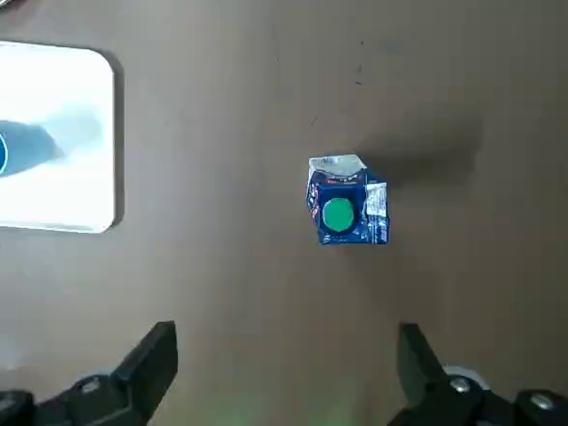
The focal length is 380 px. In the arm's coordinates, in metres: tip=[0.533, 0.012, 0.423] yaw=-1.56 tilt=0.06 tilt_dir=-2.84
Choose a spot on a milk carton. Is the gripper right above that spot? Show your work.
Milk carton: pixel (347, 213)
Spot straight below the gripper: (301, 184)
Offset right in the image ≈ 0.049 m
Offset up in the image ≈ -0.003 m
Image right, in the arm's axes = (cos(yaw), sin(yaw)) = (cos(-1.56), sin(-1.56)) = (0.011, -1.000)
Image up, in the arm's axes = (-sin(yaw), cos(yaw)) = (1.000, 0.011)
Move = offset right × image right + offset up × image up = 0.049 × (0.011, -1.000) + (-0.003) × (1.000, 0.011) = (-0.002, -0.049) m
Target = tip + move = (0.533, 0.012) + (-0.002, -0.049) = (0.531, -0.037) m
Distance to move = √((-0.002)² + (-0.049)²) = 0.049 m
Lined up (within 0.02 m)? 0.049 ≥ 0.02, so no
